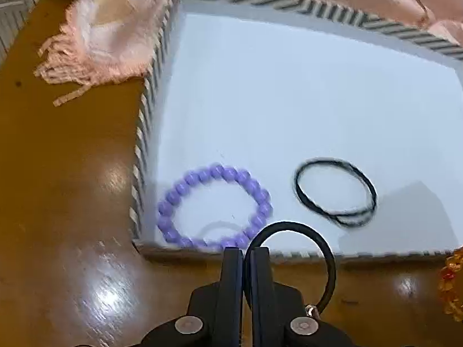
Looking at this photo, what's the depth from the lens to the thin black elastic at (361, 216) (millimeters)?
about 242 mm
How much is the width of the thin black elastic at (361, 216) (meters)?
about 0.067 m
